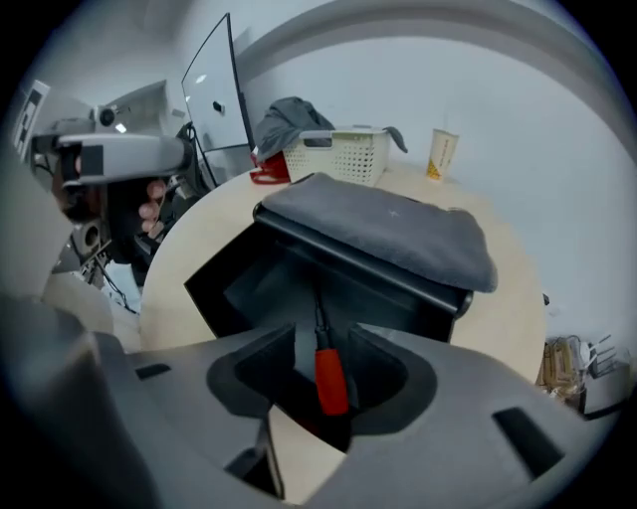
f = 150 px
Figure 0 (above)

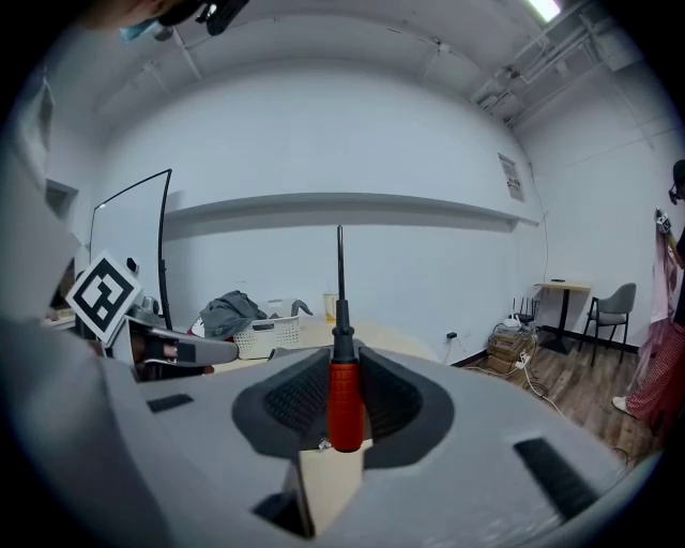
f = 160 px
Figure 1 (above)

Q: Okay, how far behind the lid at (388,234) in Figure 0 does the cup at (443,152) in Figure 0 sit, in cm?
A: 19
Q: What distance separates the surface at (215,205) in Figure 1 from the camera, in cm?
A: 81
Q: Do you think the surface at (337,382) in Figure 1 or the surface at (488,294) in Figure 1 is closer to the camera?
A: surface at (337,382) in Figure 1
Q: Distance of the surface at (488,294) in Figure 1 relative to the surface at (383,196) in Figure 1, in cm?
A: 142
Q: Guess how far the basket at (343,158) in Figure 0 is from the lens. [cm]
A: 28
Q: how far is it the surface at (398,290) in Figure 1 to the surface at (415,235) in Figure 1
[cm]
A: 43
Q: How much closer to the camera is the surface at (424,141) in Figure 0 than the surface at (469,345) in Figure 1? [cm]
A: 77
